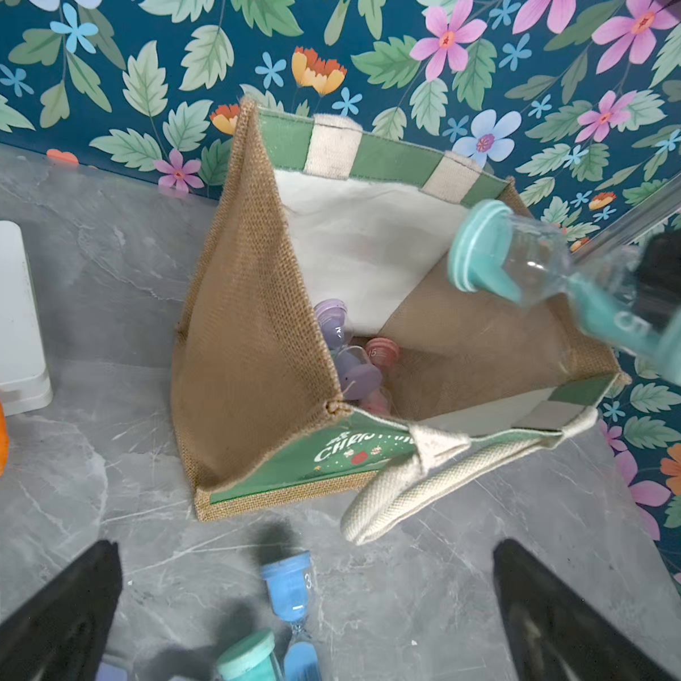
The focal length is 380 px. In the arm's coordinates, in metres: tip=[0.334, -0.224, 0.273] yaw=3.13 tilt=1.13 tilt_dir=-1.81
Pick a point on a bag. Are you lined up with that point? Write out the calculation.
Bag: at (344, 206)
Where the gripper would land, going straight down: (169, 604)
Error right in the picture: about 0.058 m
Error up in the picture: about 0.245 m
Picture right, in the arm's axes = (cos(yaw), sin(yaw)) = (cos(3.13), sin(3.13)) = (-1.000, 0.012)
Picture up, in the arm's axes = (-sin(yaw), cos(yaw)) = (-0.012, -1.000)
Move = error right * picture right + error up * picture up = 0.058 * (-1.000, 0.012) + 0.245 * (-0.012, -1.000) = (-0.061, -0.244) m
Goal = tip + move = (0.334, -0.224) + (-0.061, -0.244) = (0.273, -0.468) m
Distance to move = sqrt((-0.061)^2 + (-0.244)^2) = 0.252 m
Lined up (within 0.02 m)? 0.252 >= 0.02, so no
